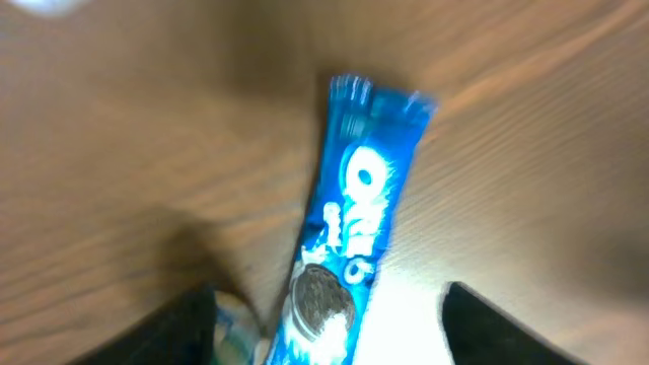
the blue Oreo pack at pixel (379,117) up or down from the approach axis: up
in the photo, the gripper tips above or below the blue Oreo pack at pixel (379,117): below
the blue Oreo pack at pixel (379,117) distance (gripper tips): 124 mm
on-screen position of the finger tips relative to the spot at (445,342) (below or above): above
